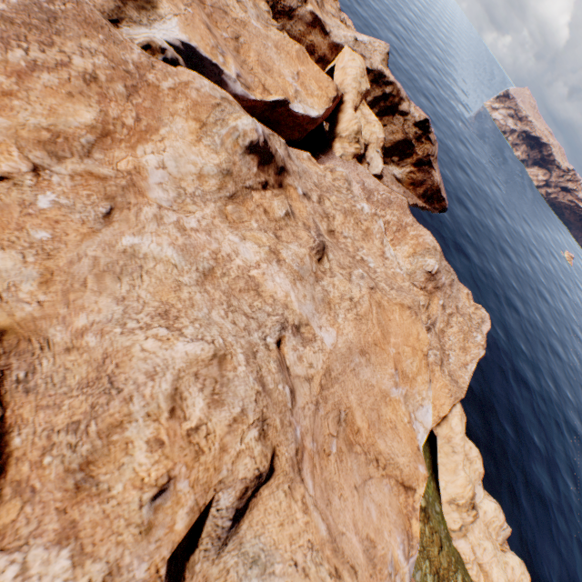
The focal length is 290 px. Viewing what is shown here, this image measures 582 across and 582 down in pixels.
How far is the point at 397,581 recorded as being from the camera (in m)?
14.2

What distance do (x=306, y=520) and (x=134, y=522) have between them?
6960 millimetres

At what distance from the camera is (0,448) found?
29.6ft

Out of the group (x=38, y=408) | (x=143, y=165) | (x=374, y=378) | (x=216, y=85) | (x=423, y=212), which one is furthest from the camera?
(x=423, y=212)

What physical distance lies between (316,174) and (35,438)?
90.7ft

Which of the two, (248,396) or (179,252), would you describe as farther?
(179,252)

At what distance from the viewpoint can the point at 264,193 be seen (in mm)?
20844

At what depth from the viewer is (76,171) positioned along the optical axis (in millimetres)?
14094

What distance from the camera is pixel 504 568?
30359mm

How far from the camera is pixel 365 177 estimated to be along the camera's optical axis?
37.8 meters

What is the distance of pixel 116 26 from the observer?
18781mm

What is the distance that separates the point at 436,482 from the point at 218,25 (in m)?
52.6

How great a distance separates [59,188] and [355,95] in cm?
4011

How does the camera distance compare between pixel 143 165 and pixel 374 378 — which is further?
pixel 374 378

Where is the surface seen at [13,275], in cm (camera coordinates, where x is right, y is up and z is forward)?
(-1056, 57, 1106)

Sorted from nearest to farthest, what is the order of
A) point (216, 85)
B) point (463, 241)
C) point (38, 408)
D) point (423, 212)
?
point (38, 408), point (216, 85), point (423, 212), point (463, 241)

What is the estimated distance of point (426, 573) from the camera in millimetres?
24938

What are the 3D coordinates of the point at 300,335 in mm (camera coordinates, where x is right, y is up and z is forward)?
(557, -2572, 16969)

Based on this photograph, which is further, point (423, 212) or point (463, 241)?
point (463, 241)

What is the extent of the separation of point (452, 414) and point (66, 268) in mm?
37825

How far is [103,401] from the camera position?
32.0 ft

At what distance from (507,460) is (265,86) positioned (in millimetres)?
60050

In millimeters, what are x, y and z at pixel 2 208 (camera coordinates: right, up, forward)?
(-11798, 3363, 11891)
